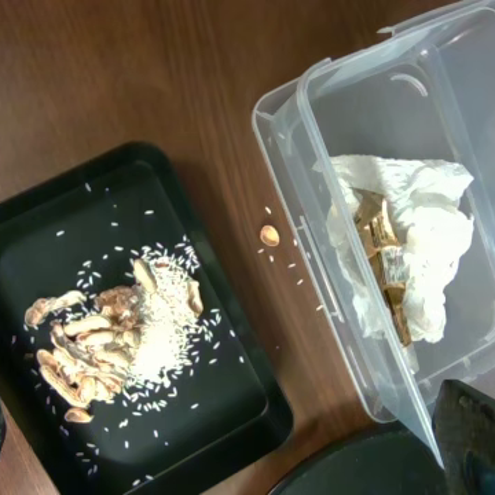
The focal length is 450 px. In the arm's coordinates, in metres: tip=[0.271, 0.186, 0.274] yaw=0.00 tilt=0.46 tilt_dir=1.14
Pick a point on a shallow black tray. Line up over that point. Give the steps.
Shallow black tray: at (6, 259)
Going straight down, the gripper lands at: (151, 275)
Gap right in the image ≈ -0.114 m
Gap up in the image ≈ 0.013 m
Image right, in the arm's axes = (cos(yaw), sin(yaw)) = (cos(0.00), sin(0.00)) = (1.000, 0.000)
Image up, in the arm's axes = (-sin(yaw), cos(yaw)) = (0.000, 1.000)
Move = gap right · image right + gap up · image up = -0.114 · (1.000, 0.000) + 0.013 · (0.000, 1.000) = (-0.114, 0.013) m
Target = tip + move = (0.271, 0.186) + (-0.114, 0.013) = (0.157, 0.199) m
Length of the move = √((-0.114)² + 0.013²) = 0.115 m
Already lined up (within 0.02 m)? 0.115 ≥ 0.02, so no
